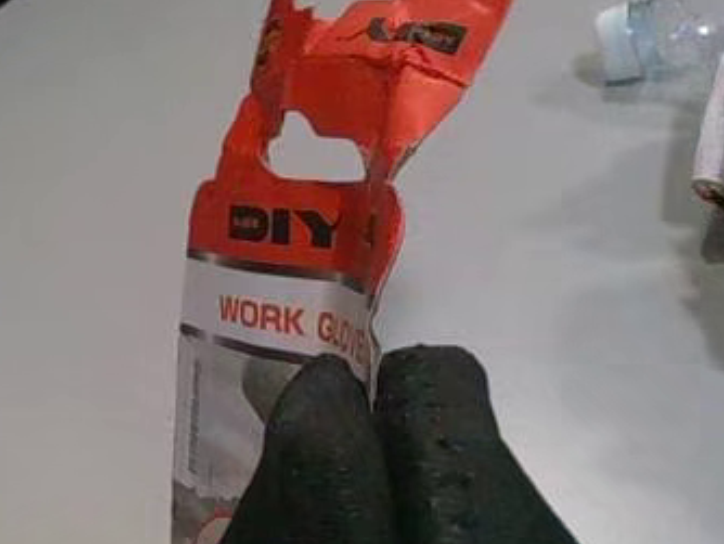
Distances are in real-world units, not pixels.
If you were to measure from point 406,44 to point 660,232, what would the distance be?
19.6cm

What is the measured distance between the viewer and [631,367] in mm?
245

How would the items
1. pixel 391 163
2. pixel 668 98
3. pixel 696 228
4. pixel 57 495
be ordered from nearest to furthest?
1. pixel 391 163
2. pixel 57 495
3. pixel 696 228
4. pixel 668 98

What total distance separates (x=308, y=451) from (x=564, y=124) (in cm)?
29.3

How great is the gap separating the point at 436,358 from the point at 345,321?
23 millimetres

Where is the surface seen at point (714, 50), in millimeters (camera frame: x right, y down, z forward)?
(126, -79, 332)

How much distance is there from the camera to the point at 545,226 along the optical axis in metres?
0.300

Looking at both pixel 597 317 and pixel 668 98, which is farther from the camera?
pixel 668 98

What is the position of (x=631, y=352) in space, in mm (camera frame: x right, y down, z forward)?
(74, 23, 249)

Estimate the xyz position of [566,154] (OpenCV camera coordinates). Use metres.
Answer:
(0.074, -0.042, 0.331)

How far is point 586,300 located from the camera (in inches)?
10.59

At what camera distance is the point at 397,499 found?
7.1 centimetres

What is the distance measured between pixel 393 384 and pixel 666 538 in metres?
0.138

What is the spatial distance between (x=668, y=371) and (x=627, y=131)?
12.5 cm

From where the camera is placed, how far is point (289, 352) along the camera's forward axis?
4.81 inches

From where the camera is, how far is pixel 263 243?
0.127 m

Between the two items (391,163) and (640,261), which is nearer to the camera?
(391,163)

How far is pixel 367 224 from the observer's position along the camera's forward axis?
11.8 cm

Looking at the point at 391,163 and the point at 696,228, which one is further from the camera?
the point at 696,228

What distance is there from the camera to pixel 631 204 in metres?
0.302

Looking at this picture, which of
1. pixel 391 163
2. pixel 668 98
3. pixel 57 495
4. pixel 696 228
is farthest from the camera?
pixel 668 98

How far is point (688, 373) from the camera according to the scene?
0.787 feet

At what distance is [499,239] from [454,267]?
2.0cm
